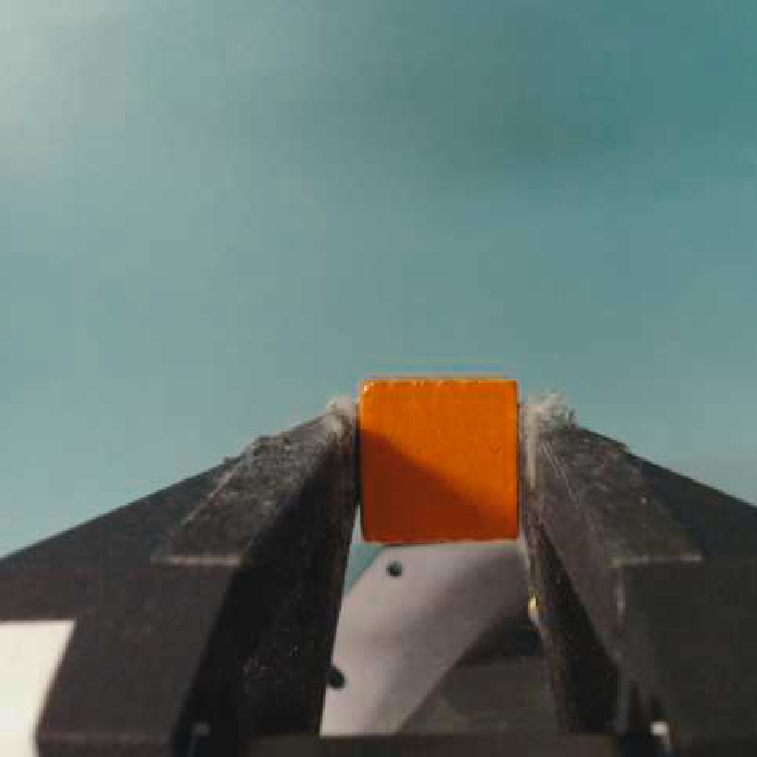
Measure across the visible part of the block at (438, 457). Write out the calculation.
Physical size ≈ 2.5 cm
Edges: (437, 378), (440, 542)
Apparent size = √((440 - 437)² + (542 - 378)²) = 164 px
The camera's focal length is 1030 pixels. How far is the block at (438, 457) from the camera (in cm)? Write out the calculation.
Depth = focal length × physical size / apparent size = 1030 × 2.5 / 164 = 15.7 cm
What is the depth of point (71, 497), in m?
0.333
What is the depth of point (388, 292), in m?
0.324
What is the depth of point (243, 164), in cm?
32.9
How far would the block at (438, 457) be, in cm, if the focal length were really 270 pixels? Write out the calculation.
Depth = focal length × physical size / apparent size = 270 × 2.5 / 164 = 4.1 cm
